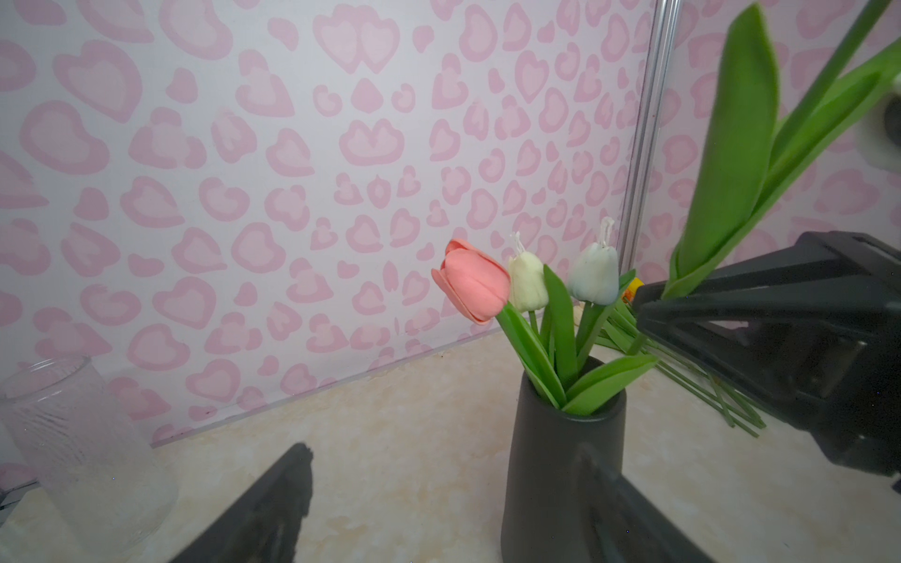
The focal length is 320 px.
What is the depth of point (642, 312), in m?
0.163
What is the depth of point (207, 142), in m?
0.413
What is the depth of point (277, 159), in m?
0.451
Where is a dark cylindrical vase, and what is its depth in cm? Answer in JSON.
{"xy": [542, 526], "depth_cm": 24.1}
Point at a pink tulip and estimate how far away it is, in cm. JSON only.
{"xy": [473, 280], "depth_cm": 16.6}
